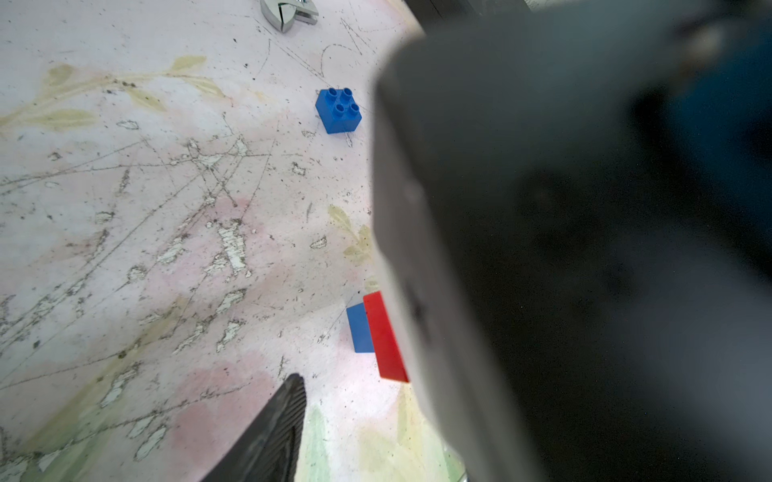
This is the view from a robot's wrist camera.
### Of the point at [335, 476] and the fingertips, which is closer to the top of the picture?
The fingertips are nearer the top of the picture than the point at [335, 476].

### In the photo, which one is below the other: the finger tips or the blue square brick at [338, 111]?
In the photo, the finger tips are below the blue square brick at [338, 111].

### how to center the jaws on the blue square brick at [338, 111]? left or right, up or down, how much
Lining up the fingers on the blue square brick at [338, 111] means moving them 3.7 centimeters left and 7.1 centimeters up.

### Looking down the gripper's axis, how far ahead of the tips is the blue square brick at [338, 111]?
Ignoring sideways offset, the blue square brick at [338, 111] is ahead of the fingertips along the gripper's pointing direction by 20.0 centimeters.

